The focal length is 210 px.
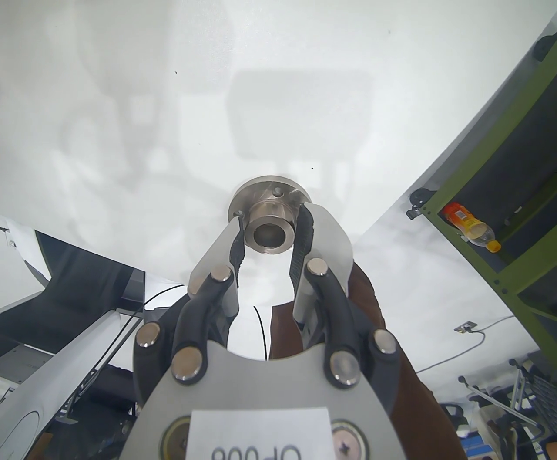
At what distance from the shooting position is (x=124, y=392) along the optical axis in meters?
1.082

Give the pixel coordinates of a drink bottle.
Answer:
(470,227)

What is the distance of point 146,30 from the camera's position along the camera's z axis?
3.51 inches

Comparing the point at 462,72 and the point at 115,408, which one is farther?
the point at 115,408

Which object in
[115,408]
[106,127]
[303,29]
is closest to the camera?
[303,29]

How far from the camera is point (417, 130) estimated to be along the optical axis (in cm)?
10.4

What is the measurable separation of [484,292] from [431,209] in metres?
0.944

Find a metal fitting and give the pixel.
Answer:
[270,218]

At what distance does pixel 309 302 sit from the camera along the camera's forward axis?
0.083 m

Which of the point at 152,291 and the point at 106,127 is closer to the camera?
the point at 106,127

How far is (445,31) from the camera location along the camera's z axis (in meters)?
0.078

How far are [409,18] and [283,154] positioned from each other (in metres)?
0.082

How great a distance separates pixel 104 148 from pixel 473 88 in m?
0.205

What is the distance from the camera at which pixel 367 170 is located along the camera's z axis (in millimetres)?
119

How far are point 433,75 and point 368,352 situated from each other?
12.3cm

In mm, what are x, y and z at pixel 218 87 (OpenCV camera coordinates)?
(-24, -68, 101)

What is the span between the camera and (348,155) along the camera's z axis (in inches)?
4.53

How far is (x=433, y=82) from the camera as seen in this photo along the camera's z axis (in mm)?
91

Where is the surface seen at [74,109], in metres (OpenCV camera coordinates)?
(-0.109, -0.066, 0.112)
